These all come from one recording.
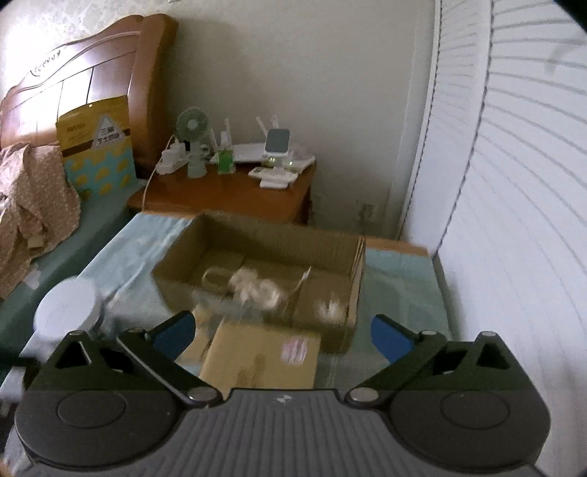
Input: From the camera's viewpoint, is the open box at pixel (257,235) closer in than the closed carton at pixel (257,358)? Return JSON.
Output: {"result": false}
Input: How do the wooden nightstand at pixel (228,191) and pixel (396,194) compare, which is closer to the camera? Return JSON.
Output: {"result": "wooden nightstand at pixel (228,191)"}
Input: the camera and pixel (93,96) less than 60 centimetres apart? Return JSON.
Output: {"result": false}
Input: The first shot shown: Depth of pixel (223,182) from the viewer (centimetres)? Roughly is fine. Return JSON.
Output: {"result_cm": 74}
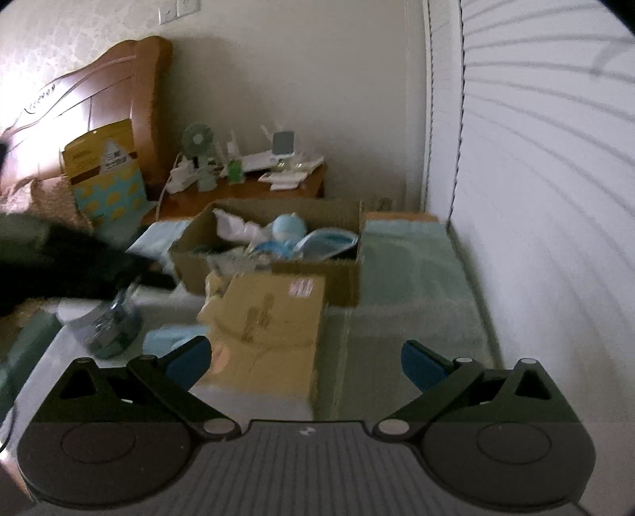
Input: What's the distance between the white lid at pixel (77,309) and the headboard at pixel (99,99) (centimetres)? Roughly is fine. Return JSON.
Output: {"result_cm": 102}
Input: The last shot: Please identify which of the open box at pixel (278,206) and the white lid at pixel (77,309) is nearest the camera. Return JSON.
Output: {"result": "white lid"}
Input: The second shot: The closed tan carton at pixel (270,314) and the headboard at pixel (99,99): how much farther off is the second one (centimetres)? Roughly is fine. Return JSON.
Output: {"result_cm": 53}
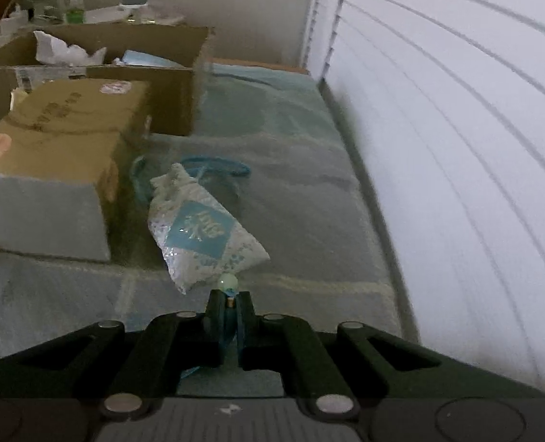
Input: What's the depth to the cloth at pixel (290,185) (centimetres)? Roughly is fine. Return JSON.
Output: {"result_cm": 26}
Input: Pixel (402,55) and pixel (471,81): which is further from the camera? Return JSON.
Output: {"result": "pixel (402,55)"}
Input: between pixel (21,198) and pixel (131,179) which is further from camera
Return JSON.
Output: {"result": "pixel (131,179)"}
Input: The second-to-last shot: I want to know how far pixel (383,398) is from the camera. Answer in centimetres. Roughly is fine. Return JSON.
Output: {"result_cm": 23}
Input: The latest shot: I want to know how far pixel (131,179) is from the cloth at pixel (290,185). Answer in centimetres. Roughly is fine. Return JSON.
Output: {"result_cm": 11}
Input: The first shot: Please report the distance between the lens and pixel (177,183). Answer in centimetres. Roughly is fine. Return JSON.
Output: {"result_cm": 74}
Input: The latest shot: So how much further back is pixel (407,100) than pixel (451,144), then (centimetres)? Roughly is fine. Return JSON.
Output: {"result_cm": 6}
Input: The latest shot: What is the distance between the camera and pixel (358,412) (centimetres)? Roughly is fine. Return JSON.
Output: {"result_cm": 5}
